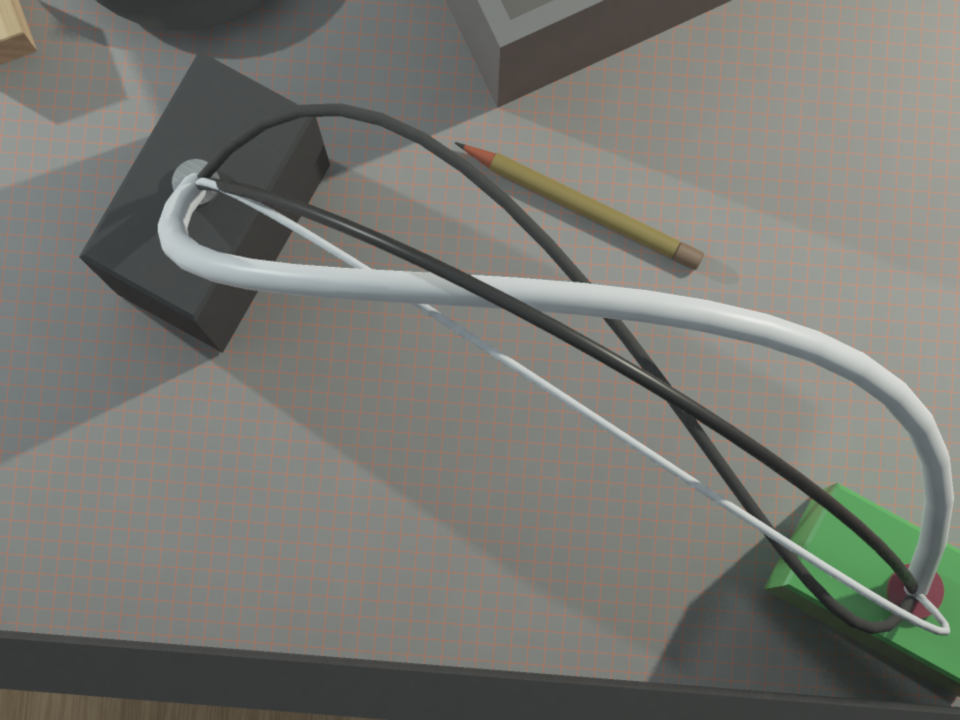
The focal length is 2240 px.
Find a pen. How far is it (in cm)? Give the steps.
Position in the image: (587, 206)
Opposite edges: (455, 143), (700, 261)
Size in pixels = √((700 - 455)² + (261 - 143)²) = 272 px
True size ≈ 14.0 cm
Distance from the camera = focal length × true size / size in pixels = 2240 × 14.0 / 272 = 115.3 cm
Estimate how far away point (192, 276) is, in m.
1.033
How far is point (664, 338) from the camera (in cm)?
115.0
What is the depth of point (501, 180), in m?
1.160
